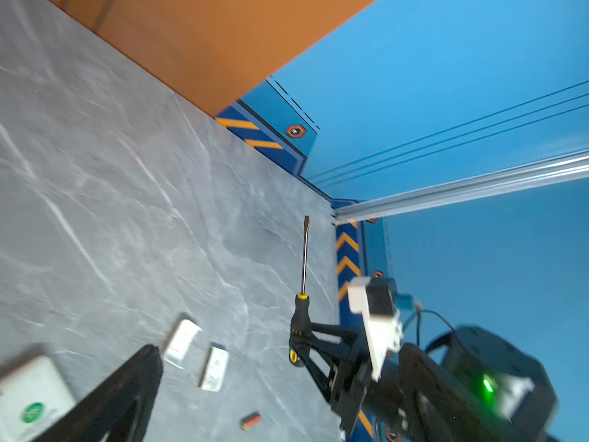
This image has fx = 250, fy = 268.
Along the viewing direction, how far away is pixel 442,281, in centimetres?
72.1 centimetres

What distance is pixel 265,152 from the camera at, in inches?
23.3 inches

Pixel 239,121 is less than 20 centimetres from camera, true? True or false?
False

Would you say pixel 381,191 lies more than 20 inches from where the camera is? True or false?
True

